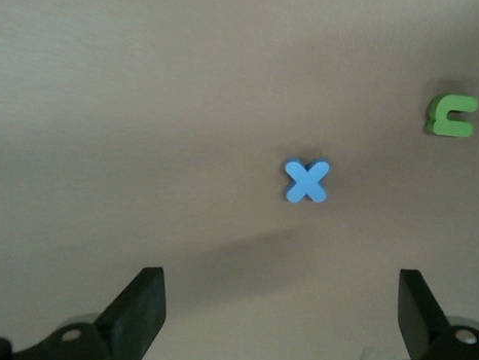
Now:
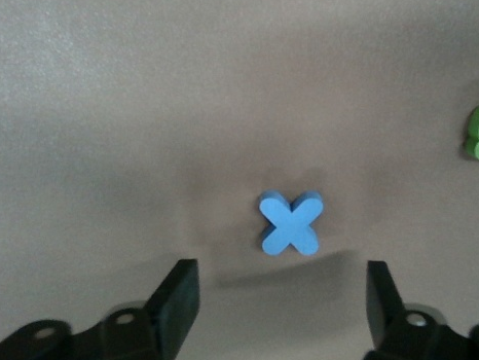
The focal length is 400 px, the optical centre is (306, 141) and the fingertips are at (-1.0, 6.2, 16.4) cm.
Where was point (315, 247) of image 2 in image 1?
[323, 196]
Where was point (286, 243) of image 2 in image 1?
[303, 194]
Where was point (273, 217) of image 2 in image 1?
[295, 175]
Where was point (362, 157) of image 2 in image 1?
[356, 133]
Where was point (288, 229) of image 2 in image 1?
[305, 184]
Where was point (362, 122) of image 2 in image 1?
[355, 109]
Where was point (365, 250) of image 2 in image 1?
[358, 200]
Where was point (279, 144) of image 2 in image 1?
[297, 124]
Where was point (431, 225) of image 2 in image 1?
[404, 182]
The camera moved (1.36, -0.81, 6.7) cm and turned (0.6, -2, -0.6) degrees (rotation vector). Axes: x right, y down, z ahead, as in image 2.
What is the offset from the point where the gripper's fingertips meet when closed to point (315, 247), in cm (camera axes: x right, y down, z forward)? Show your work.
Match in image 1: (323, 196)
Lens distortion: small
With the camera's turn undone = (323, 196) rotated by (-0.6, 2, 0.6) degrees = (336, 201)
Shift in y = 201 − 247 = -46 px
Pixels from centre = 201 − 141 = 60 px
Depth = (focal length × move down − pixels from centre × move ahead) / shift = (400 × (-0.81) − 60 × 6.7) / (-46) = (-324 − 402) / (-46) = -726 / (-46) = 15.8 cm
Right of the camera = (x − centre x) × depth / focal length = (315 − 306) × 15.8 / 400 = 0.4 cm
Down from the camera = (y − centre y) × depth / focal length = (247 − 141) × 15.8 / 400 = 4.2 cm
Offset = (right, down, depth) − fingertips = (0.4, 4.2, 15.8) − (-1.0, 6.2, 16.4) = (1.4, -2.0, -0.6) cm
Between the fingers? no
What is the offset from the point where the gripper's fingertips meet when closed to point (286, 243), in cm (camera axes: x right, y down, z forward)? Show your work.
Match in image 1: (303, 194)
Lens distortion: small
With the camera's turn undone = (303, 194) rotated by (-0.6, 2, 0.6) degrees = (316, 198)
Shift in y = 198 − 243 = -45 px
Pixels from centre = 198 − 141 = 57 px
Depth = (focal length × move down − pixels from centre × move ahead) / shift = (400 × (-0.81) − 57 × 6.7) / (-45) = (-324 − 381.9) / (-45) = -705.9 / (-45) = 15.7 cm
Right of the camera = (x − centre x) × depth / focal length = (286 − 306) × 15.7 / 400 = -0.8 cm
Down from the camera = (y − centre y) × depth / focal length = (243 − 141) × 15.7 / 400 = 4.0 cm
Offset = (right, down, depth) − fingertips = (-0.8, 4.0, 15.7) − (-1.0, 6.2, 16.4) = (0.2, -2.2, -0.7) cm
Between the fingers? no
